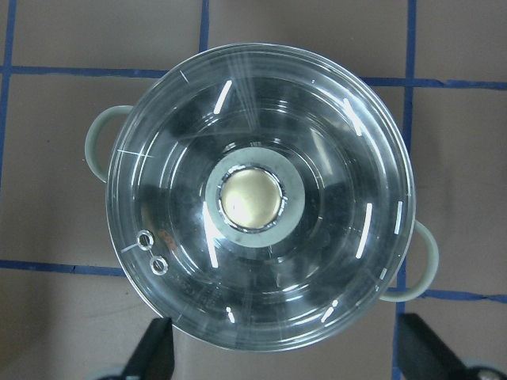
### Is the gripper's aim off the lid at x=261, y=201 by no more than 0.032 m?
no

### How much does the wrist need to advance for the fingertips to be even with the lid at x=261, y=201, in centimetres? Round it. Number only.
8

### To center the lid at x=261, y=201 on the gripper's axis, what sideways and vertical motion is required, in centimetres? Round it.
left 1, then up 4

